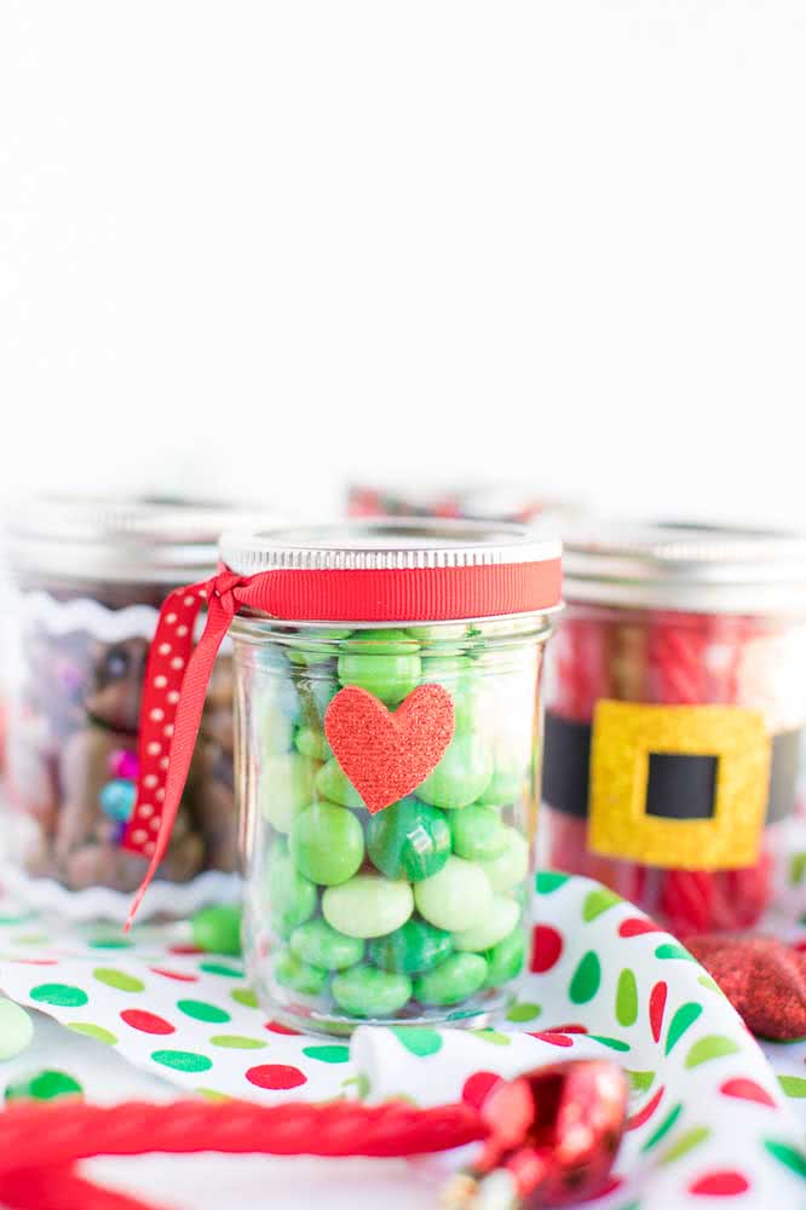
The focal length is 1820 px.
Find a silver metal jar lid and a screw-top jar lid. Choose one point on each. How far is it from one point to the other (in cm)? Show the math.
Silver metal jar lid: pixel (386, 546), depth ≈ 38.1 cm
Screw-top jar lid: pixel (402, 569), depth ≈ 37.0 cm
Difference in the image plane ≈ 0.6 cm
Depth difference = 38.1 - 37.0 = 1.1 cm
Total distance = sqrt(difference in the image plane^2 + depth difference^2) = sqrt(0.6^2 + 1.1^2) = 1.3 cm
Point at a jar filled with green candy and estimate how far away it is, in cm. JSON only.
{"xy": [387, 764], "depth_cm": 37.3}
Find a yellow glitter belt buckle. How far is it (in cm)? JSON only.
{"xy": [663, 778], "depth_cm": 43.6}
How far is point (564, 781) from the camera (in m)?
0.454
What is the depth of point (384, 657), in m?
0.376
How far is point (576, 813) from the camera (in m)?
0.455
